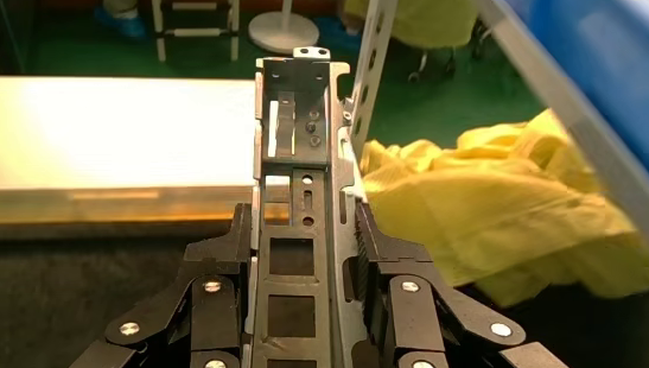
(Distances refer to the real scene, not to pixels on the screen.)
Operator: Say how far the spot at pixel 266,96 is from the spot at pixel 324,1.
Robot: 2.59 metres
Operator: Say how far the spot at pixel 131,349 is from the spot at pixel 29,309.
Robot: 0.38 metres
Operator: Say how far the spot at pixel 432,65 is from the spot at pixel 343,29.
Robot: 0.45 metres
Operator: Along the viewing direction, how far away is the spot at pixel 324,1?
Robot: 2.61 metres
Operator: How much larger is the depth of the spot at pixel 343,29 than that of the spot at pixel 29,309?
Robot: 2.11 metres
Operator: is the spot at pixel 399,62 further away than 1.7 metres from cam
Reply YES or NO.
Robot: YES
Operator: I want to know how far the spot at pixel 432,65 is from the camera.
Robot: 2.47 metres
